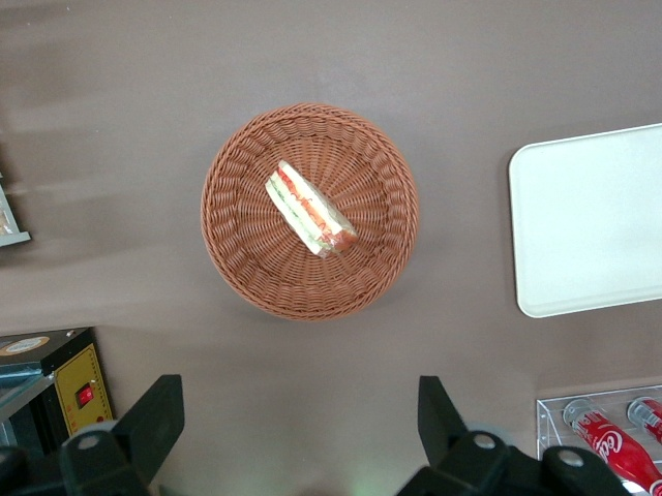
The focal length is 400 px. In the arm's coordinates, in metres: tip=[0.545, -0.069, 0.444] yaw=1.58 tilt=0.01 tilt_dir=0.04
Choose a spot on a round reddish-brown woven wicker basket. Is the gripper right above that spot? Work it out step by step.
Round reddish-brown woven wicker basket: pixel (334, 147)
Spot straight below the gripper: (321, 250)
Offset right in the image ≈ 0.016 m
Offset up in the image ≈ 0.127 m
Image right, in the arm's axes = (cos(yaw), sin(yaw)) = (cos(1.58), sin(1.58)) = (-0.009, 1.000)
Image up, in the arm's axes = (-sin(yaw), cos(yaw)) = (-1.000, -0.009)
Move = offset right × image right + offset up × image up = 0.016 × (-0.009, 1.000) + 0.127 × (-1.000, -0.009) = (-0.127, 0.015) m
Target = tip + move = (0.545, -0.069) + (-0.127, 0.015) = (0.418, -0.054) m
Distance to move = √((-0.127)² + 0.015²) = 0.128 m
Lined up (within 0.02 m)? 0.128 ≥ 0.02, so no
